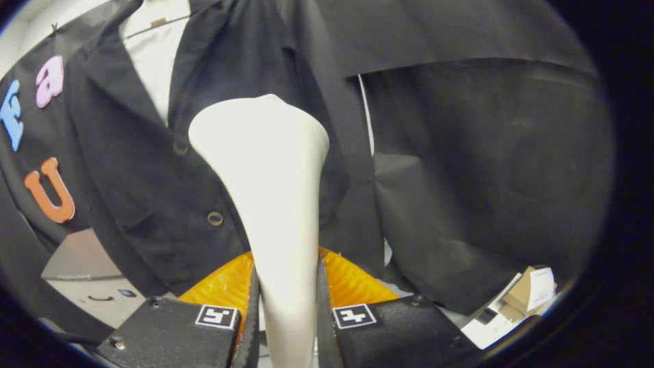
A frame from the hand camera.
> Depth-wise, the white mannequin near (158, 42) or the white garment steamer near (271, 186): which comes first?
The white garment steamer.
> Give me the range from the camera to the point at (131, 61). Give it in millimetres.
171 mm.
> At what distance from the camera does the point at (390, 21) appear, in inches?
18.0 in.
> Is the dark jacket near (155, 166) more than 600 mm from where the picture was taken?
No.
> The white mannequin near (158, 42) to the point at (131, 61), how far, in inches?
2.2 in.
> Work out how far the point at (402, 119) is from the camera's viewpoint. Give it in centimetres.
75.2 cm.
